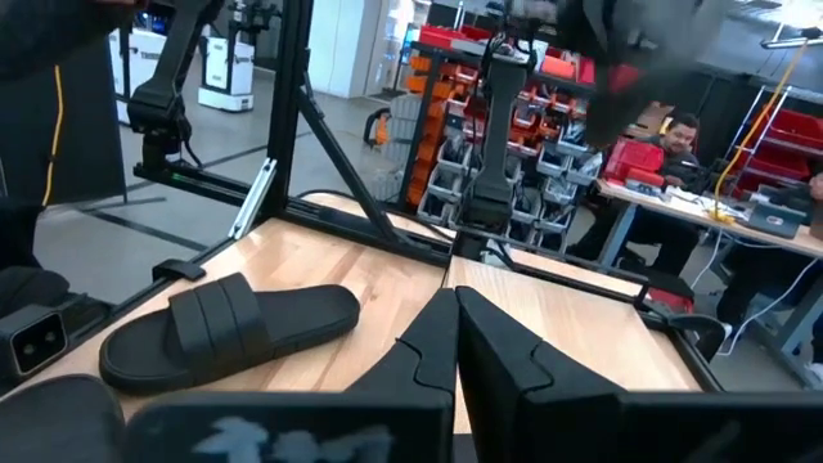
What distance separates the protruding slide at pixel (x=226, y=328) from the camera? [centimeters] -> I'd say 39.0 cm.
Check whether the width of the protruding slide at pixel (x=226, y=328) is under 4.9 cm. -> No
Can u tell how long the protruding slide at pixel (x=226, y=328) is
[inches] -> 10.2 in or so.
